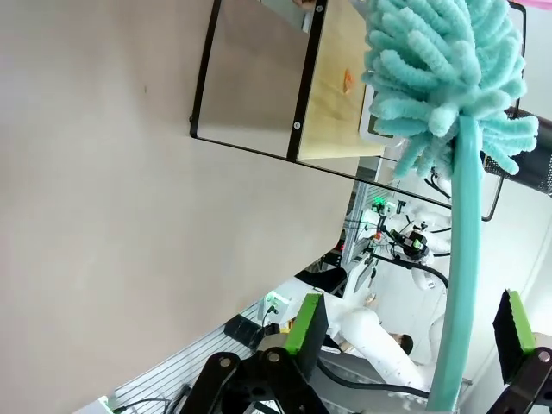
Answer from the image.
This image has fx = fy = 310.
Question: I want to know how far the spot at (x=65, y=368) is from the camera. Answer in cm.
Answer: 31.2 centimeters

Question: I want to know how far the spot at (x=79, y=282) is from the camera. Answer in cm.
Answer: 32.5 centimeters

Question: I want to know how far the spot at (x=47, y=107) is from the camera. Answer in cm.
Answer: 22.0 centimeters

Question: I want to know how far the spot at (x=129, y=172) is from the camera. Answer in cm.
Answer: 36.0 centimeters

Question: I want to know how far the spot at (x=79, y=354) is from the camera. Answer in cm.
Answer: 33.8 centimeters

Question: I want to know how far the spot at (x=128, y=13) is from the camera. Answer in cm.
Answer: 26.4 centimeters

